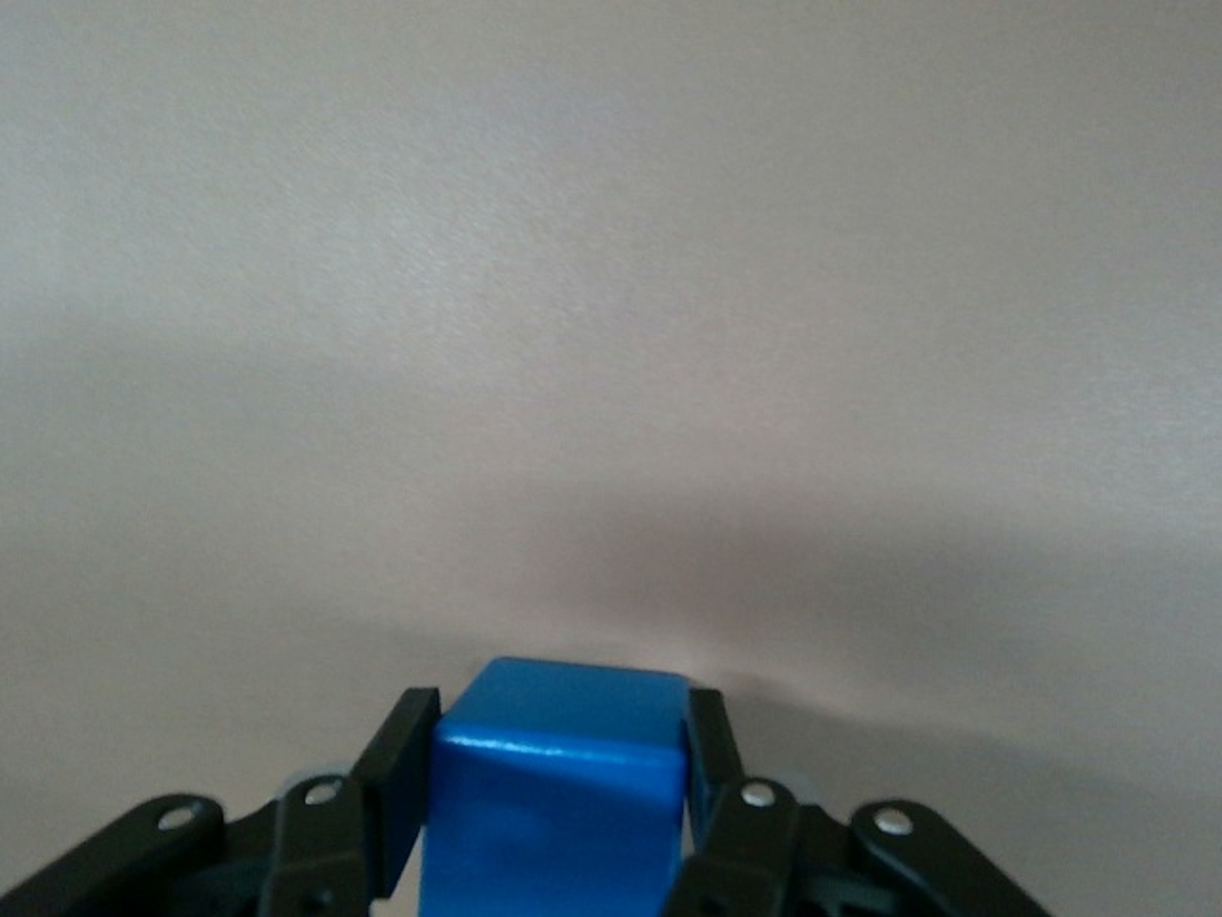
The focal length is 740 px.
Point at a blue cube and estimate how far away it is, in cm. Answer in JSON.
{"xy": [554, 801], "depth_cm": 13.3}
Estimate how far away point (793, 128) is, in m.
0.173
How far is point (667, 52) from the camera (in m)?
0.175
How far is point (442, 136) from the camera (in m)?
0.182
